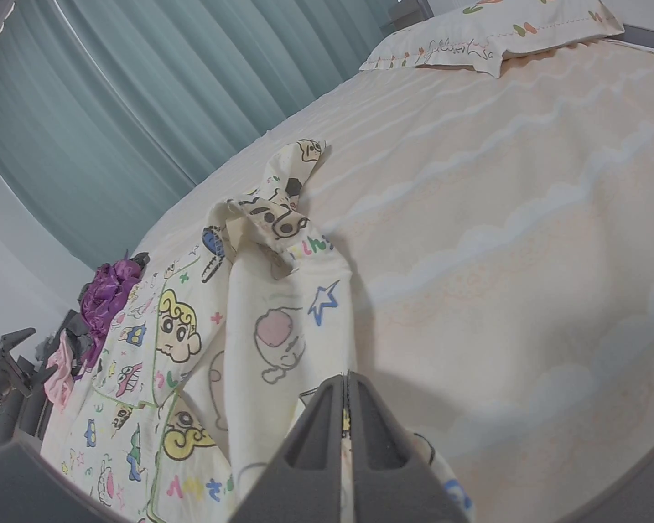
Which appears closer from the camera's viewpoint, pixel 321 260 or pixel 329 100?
pixel 321 260

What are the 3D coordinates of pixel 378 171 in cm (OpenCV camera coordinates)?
(4.6, -8.1, 20.1)

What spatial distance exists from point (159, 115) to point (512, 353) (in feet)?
5.81

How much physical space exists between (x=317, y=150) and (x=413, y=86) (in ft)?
0.75

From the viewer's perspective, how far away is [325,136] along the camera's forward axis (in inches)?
14.79

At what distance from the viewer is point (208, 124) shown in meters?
1.21

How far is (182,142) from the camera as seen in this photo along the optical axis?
1.25 m

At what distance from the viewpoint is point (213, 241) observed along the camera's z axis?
0.393 feet

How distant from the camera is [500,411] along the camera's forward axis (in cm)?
5.9

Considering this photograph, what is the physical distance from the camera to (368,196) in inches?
7.16

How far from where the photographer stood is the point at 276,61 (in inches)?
40.54

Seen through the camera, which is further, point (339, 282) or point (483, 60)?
point (483, 60)

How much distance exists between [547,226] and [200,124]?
5.340 feet

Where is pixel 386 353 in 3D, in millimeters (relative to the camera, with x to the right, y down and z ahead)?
(26, 40, 98)

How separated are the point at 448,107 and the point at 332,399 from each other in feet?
0.95

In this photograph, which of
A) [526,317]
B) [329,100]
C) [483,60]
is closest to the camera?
[526,317]

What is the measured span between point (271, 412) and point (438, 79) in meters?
0.46

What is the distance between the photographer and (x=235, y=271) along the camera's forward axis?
127mm

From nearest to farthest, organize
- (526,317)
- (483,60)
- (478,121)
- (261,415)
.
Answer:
1. (526,317)
2. (261,415)
3. (478,121)
4. (483,60)

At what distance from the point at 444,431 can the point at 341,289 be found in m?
0.08

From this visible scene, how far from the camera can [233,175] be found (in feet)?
2.12

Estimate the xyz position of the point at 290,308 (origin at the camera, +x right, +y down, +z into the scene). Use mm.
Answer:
(-20, 26, 126)

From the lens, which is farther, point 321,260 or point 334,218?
point 334,218
